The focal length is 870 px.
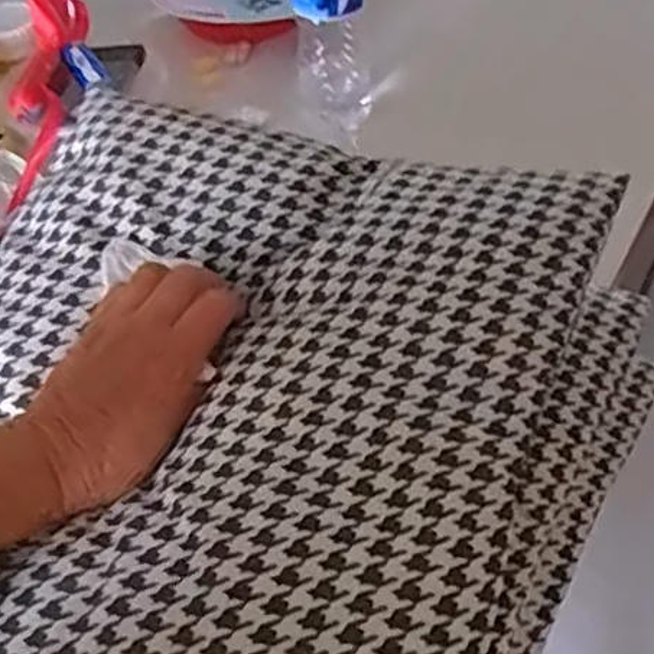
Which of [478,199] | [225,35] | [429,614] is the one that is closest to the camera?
[429,614]

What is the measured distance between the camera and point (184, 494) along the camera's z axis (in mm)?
407

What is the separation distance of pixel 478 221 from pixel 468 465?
135mm

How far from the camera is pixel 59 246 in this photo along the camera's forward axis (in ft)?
1.679

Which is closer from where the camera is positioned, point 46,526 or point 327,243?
point 46,526

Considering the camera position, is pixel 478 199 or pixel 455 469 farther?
pixel 478 199

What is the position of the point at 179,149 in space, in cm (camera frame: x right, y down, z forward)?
(-8.8, -10.6, 52.0)

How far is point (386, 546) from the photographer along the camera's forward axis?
0.369 metres

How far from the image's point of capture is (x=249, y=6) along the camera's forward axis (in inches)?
34.99

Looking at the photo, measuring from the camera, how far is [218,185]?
50.3 cm

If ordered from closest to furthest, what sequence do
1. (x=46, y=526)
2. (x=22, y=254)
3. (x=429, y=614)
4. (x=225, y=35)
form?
(x=429, y=614), (x=46, y=526), (x=22, y=254), (x=225, y=35)

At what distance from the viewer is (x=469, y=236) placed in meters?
0.446

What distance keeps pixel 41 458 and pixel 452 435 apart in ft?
0.628

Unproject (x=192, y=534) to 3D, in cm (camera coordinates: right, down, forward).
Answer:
(-5.9, 9.1, 38.9)

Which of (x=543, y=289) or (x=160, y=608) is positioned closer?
(x=160, y=608)

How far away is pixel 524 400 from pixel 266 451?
0.401ft

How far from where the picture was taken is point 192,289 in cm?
45.4

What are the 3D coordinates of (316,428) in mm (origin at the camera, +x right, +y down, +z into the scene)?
(-5, 47, 407)

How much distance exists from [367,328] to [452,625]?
0.144 metres

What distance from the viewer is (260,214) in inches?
19.42

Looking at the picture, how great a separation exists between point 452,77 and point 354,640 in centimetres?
63.7

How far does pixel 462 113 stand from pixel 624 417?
40.3 centimetres

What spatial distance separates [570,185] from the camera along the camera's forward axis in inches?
18.20
